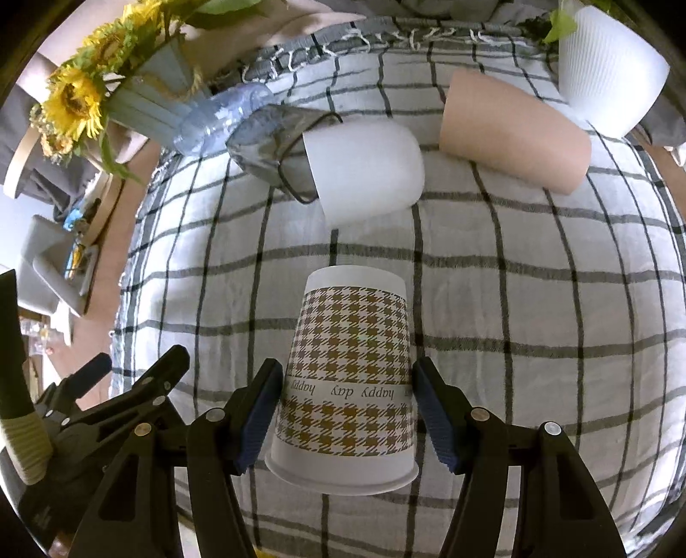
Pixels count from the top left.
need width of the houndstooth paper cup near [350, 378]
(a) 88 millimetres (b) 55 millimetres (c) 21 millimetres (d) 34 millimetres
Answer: (b)
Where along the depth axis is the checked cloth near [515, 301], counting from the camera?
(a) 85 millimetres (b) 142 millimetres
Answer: (b)
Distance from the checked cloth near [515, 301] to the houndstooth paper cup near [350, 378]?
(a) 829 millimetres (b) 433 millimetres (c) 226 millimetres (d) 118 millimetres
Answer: (d)
